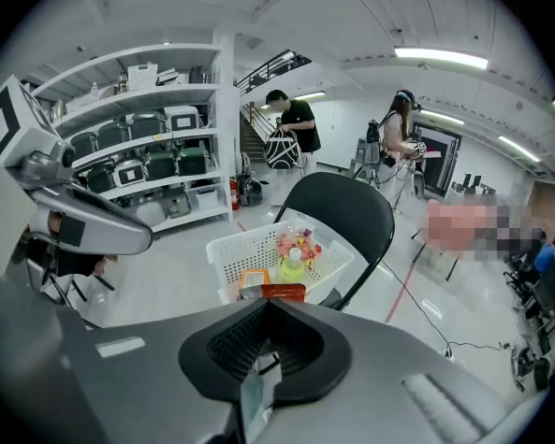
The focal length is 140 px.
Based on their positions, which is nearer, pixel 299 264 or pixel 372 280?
pixel 299 264

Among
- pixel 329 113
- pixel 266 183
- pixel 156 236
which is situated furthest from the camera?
pixel 329 113

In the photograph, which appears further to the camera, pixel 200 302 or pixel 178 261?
pixel 178 261

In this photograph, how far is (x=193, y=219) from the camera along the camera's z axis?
1.405 metres

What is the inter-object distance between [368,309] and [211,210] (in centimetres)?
170.5

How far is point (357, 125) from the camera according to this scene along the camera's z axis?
3.196 m

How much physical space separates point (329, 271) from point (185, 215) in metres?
1.531

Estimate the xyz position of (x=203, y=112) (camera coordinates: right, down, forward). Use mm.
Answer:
(-911, -1403, 1417)

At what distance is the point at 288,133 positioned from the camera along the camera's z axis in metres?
1.409

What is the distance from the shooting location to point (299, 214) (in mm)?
592

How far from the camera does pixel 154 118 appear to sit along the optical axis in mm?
821

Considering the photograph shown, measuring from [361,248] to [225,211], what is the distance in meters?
1.479

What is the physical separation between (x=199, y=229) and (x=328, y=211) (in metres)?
1.499

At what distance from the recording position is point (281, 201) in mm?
2263

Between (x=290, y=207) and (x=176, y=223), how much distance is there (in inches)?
52.83

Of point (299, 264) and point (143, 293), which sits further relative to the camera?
point (143, 293)

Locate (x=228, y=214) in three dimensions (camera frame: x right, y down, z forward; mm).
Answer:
(-575, -91, 1617)

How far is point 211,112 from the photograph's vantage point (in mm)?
1367

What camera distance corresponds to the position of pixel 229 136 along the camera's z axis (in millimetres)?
1569

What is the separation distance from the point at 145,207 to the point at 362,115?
4863 millimetres

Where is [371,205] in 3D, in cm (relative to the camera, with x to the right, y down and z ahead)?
(28.0, -5.2, 38.4)

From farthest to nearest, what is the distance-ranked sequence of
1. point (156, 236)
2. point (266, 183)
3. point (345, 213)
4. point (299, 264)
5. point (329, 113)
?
point (329, 113) → point (266, 183) → point (156, 236) → point (345, 213) → point (299, 264)

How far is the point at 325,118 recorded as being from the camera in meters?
3.848
